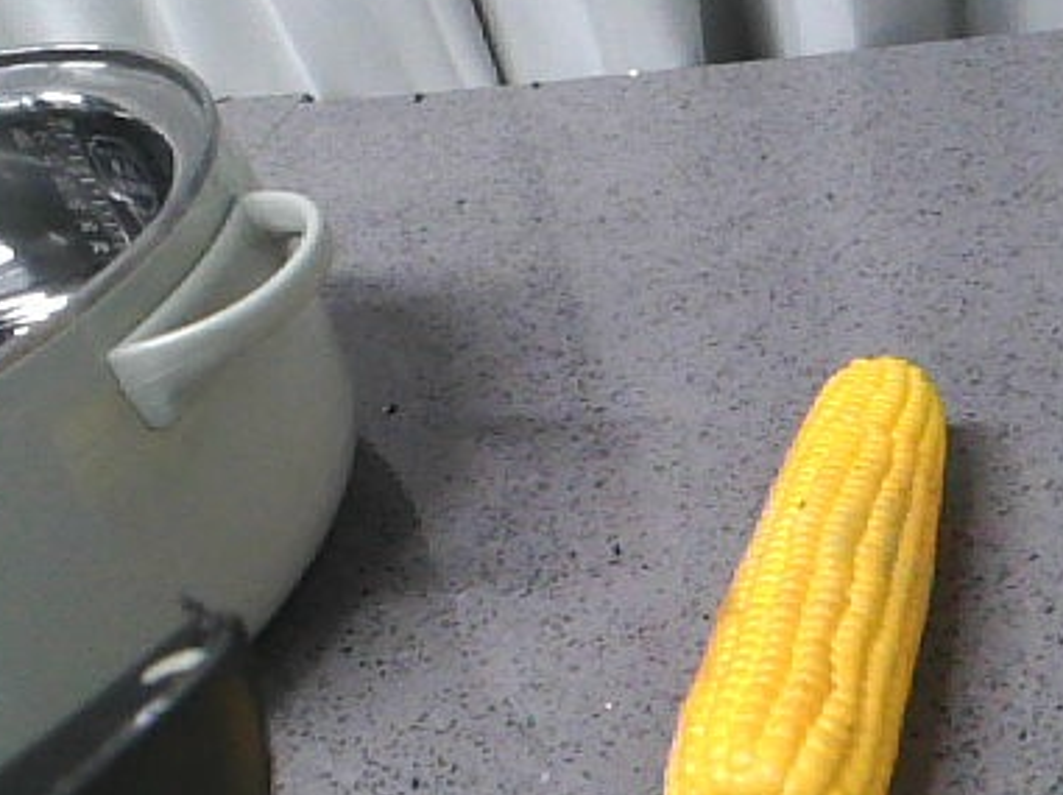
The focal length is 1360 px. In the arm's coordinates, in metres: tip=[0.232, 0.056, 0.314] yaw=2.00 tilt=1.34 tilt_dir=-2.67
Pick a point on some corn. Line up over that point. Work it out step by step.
Corn: pixel (779, 762)
Spot straight below the gripper: below the image
Offset right in the image: about -0.010 m
Offset up in the image: about 0.109 m
Image right, in the arm's axes = (cos(yaw), sin(yaw)) = (cos(2.00), sin(2.00)) = (-0.416, 0.909)
Image up, in the arm's axes = (-sin(yaw), cos(yaw)) = (-0.909, -0.416)
Move = offset right * image right + offset up * image up = -0.010 * (-0.416, 0.909) + 0.109 * (-0.909, -0.416) = (-0.095, -0.054) m
Target = tip + move = (0.232, 0.056) + (-0.095, -0.054) = (0.137, 0.002) m
Length of the move = sqrt((-0.095)^2 + (-0.054)^2) = 0.109 m
Lined up already (within 0.02 m)? 0.109 >= 0.02, so no
